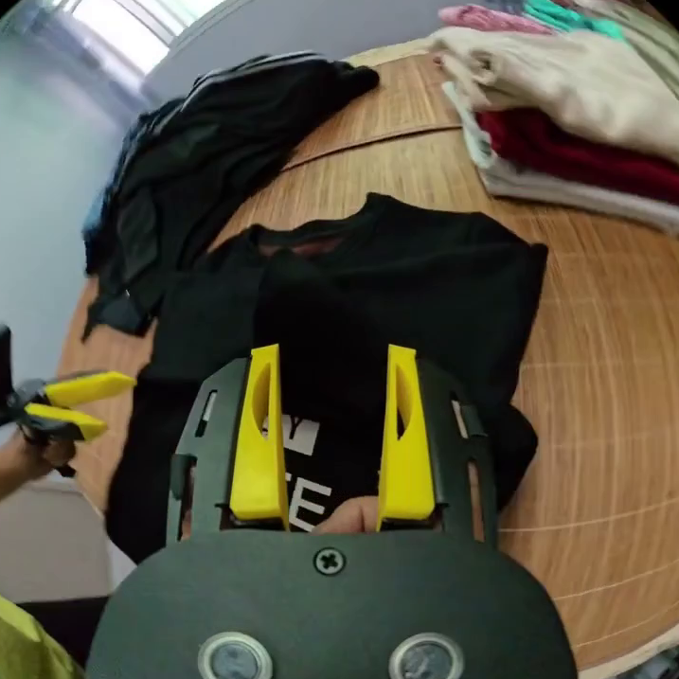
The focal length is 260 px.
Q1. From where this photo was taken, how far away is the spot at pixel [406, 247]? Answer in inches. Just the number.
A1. 9.1

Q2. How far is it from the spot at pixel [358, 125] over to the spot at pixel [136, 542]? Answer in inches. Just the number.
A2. 29.2

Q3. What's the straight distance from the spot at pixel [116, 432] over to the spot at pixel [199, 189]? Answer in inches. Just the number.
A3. 18.0

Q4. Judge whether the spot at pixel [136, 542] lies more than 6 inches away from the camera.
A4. Yes.

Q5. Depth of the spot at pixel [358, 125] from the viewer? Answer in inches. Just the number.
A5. 14.4

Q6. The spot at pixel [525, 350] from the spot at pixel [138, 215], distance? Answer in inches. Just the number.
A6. 26.4

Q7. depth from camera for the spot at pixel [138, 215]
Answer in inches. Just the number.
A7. 16.7

